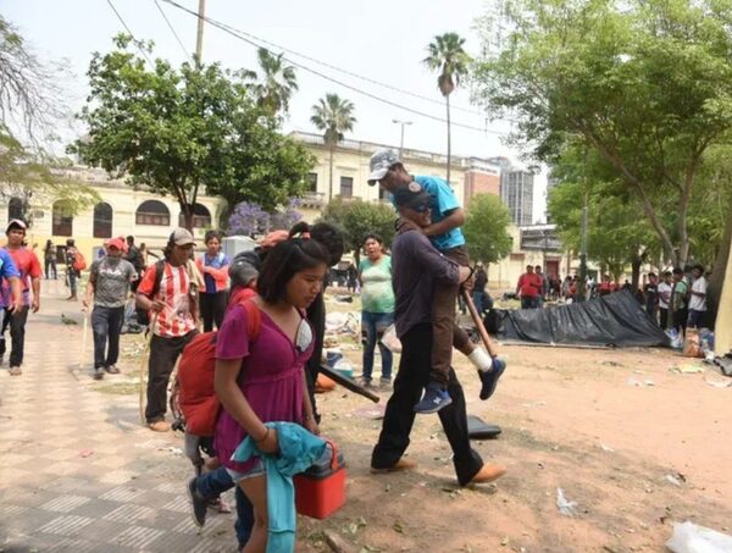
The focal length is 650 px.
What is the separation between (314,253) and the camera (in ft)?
7.55

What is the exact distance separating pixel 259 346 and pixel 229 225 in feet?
55.2

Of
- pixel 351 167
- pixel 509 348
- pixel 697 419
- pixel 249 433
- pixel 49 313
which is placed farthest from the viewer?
pixel 351 167

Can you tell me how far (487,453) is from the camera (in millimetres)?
4594

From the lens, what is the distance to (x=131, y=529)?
3.34 m

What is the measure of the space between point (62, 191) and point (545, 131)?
14.2 metres

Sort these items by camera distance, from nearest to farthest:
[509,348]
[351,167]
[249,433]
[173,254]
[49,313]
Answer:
[249,433], [173,254], [509,348], [49,313], [351,167]

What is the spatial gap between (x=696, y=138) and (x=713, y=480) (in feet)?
33.6

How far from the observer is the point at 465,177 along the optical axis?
67.1 m

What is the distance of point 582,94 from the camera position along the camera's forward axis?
42.2 feet

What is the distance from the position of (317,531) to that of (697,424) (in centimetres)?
457

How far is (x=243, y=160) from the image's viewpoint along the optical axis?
1394cm

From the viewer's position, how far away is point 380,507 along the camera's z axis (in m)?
3.56

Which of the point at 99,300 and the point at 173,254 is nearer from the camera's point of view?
the point at 173,254

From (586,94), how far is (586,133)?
49.0 inches

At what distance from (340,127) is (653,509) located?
160ft

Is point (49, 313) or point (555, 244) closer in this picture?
point (49, 313)

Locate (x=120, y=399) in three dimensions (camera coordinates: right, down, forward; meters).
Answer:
(-2.40, 1.20, 6.32)

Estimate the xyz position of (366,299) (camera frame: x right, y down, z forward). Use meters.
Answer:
(0.01, 0.25, 7.05)

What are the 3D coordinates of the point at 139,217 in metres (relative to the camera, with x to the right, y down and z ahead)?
(-15.74, -4.07, 45.03)

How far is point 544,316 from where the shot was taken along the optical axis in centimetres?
1282

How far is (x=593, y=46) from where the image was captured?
1249cm
